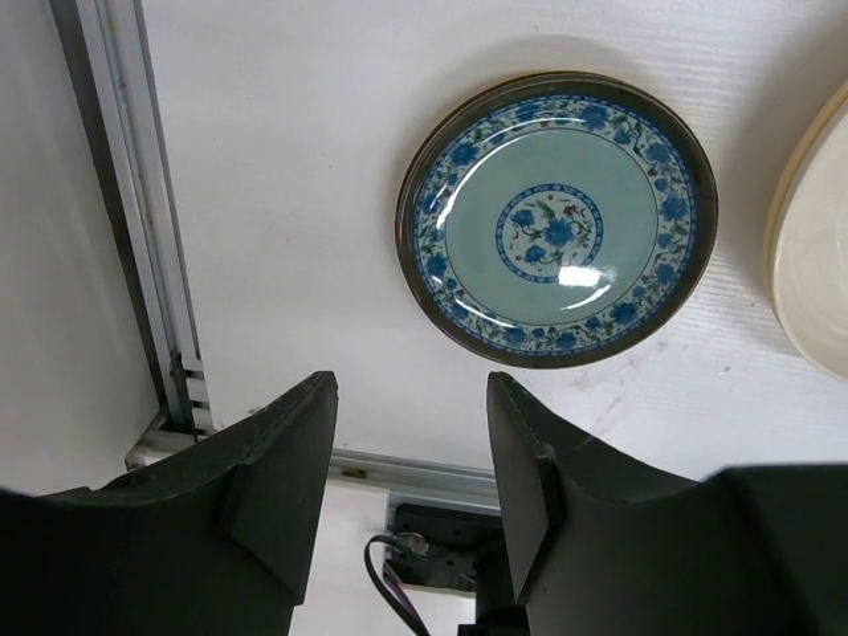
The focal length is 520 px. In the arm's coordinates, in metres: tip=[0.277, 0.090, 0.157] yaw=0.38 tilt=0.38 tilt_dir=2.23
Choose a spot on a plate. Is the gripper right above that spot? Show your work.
Plate: at (558, 204)
Spot straight below the gripper: (444, 225)
Offset right in the picture ≈ 0.056 m
Offset up in the picture ≈ 0.012 m
Picture right, in the arm's axes = (cos(yaw), sin(yaw)) = (cos(0.38), sin(0.38)) = (0.929, 0.371)
Picture up, in the arm's axes = (-sin(yaw), cos(yaw)) = (-0.371, 0.929)
Move = offset right × picture right + offset up × picture up = 0.056 × (0.929, 0.371) + 0.012 × (-0.371, 0.929) = (0.048, 0.032) m
Goal = tip + move = (0.277, 0.090) + (0.048, 0.032) = (0.325, 0.122) m
Distance to move = √(0.048² + 0.032²) = 0.058 m
Lined up (within 0.02 m)? 0.058 ≥ 0.02, so no
